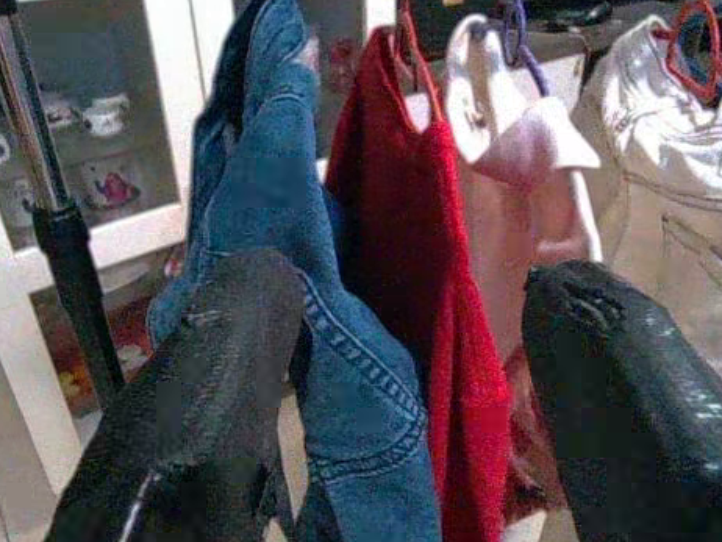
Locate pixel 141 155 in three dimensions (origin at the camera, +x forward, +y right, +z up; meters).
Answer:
(0.944, -0.325, 0.172)

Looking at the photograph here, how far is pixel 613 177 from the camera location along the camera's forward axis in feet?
1.436

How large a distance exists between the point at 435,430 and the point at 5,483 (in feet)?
3.432

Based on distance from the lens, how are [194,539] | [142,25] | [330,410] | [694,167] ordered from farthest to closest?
[142,25], [694,167], [330,410], [194,539]

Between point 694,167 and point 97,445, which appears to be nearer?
point 97,445

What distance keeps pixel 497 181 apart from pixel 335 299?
0.129 m

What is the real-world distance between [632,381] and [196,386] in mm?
46

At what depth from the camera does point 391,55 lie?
1.188 feet

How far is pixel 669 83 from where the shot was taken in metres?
0.423

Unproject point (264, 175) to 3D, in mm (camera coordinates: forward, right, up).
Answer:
(299, -45, 45)

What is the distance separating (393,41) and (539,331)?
0.310 metres

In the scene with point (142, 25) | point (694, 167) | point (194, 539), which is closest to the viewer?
point (194, 539)

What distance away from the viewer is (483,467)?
1.059ft

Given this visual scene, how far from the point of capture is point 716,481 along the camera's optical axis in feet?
0.191

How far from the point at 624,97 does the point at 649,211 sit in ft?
0.271

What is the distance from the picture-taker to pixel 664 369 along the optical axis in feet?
0.219

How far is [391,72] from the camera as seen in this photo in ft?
1.170

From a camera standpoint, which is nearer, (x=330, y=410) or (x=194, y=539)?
(x=194, y=539)

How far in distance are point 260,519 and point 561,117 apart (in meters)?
0.302

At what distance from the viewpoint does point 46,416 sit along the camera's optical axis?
94.6 cm

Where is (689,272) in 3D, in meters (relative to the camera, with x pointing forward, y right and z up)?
(0.398, 0.205, -0.001)

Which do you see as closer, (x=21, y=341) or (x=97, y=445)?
(x=97, y=445)

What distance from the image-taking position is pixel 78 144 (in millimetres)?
921
